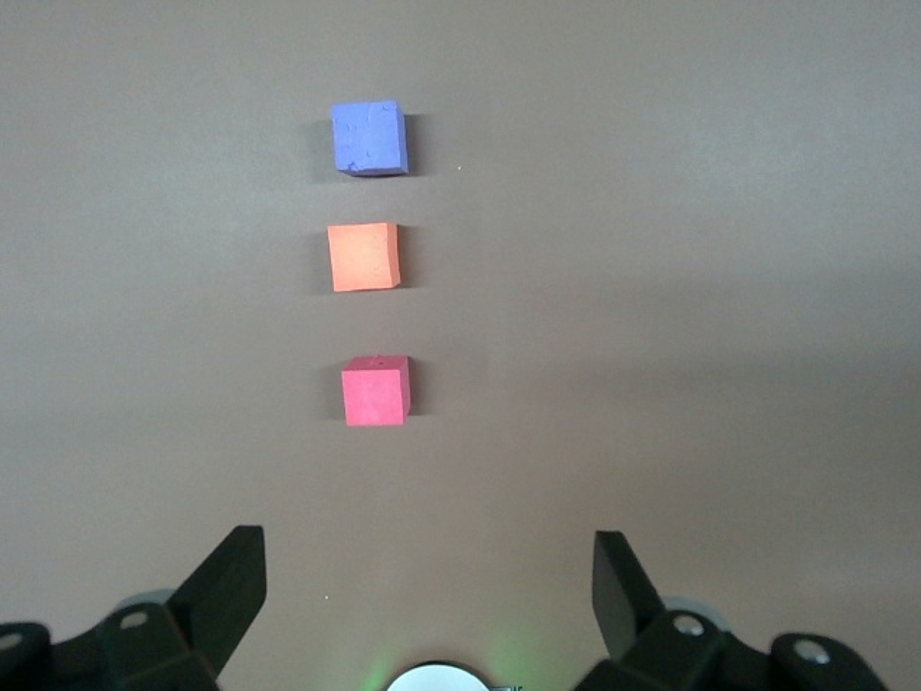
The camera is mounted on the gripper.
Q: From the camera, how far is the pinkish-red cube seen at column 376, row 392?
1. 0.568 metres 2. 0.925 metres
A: 1
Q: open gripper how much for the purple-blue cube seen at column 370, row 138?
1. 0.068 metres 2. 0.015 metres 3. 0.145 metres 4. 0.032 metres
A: 1
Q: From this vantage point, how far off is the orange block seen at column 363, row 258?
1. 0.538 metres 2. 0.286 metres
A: 1
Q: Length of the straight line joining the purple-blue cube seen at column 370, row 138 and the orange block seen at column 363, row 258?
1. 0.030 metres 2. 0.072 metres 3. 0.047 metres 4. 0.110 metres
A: 4
